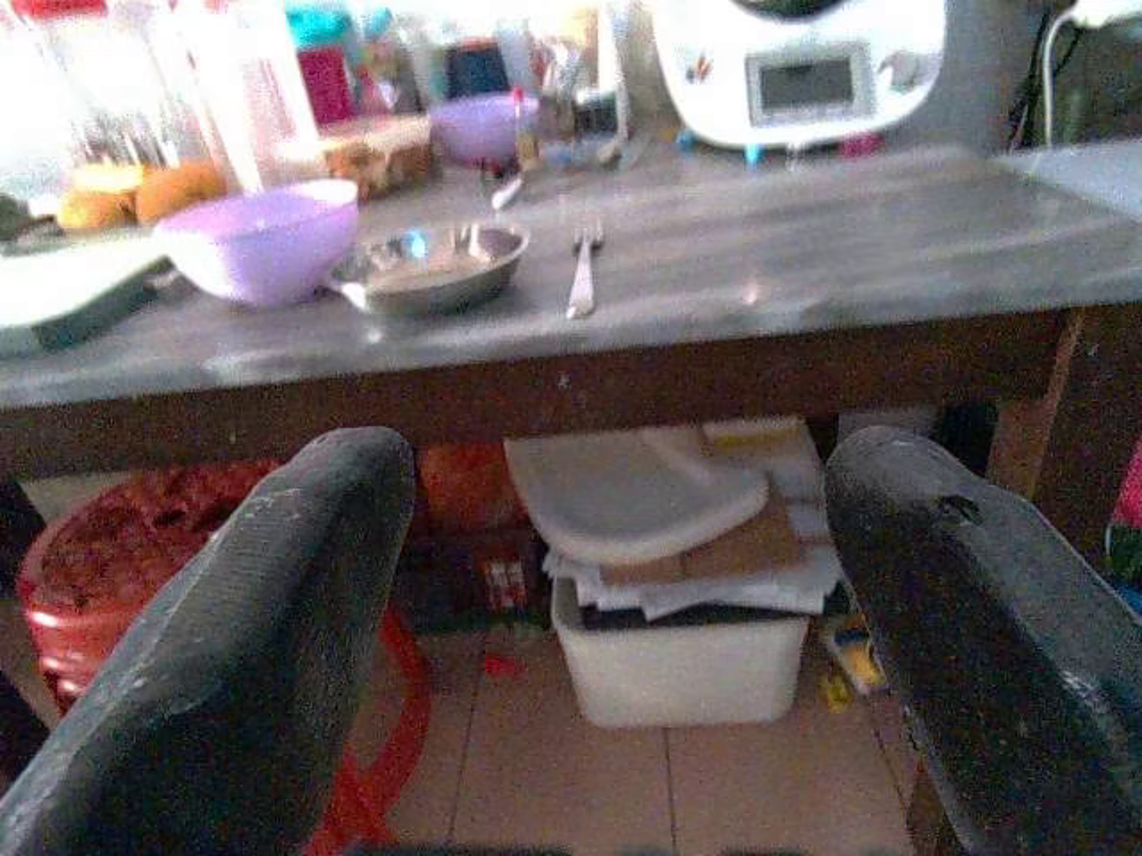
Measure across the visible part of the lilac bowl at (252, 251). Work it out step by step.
True span ≈ 12.3 cm
Opposite edges: (175, 267), (355, 231)
Apparent span = √((355 − 175)² + (267 − 231)²) = 184 px
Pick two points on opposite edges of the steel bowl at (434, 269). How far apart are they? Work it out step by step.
True span ≈ 12.7 cm
Opposite edges: (327, 281), (518, 261)
Apparent span = √((518 − 327)² + (281 − 261)²) = 192 px
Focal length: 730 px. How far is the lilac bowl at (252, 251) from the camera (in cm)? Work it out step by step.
Depth = focal length × true span / apparent span = 730 × 12.3 / 184 = 48.8 cm
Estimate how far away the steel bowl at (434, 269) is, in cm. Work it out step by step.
Depth = focal length × true span / apparent span = 730 × 12.7 / 192 = 48.3 cm
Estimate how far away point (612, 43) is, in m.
0.894
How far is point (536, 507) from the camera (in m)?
0.942
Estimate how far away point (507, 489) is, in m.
1.032
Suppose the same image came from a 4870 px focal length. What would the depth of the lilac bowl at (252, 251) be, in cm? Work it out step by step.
Depth = focal length × true span / apparent span = 4870 × 12.3 / 184 = 325.5 cm
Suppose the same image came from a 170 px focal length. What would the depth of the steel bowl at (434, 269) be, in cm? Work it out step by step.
Depth = focal length × true span / apparent span = 170 × 12.7 / 192 = 11.2 cm
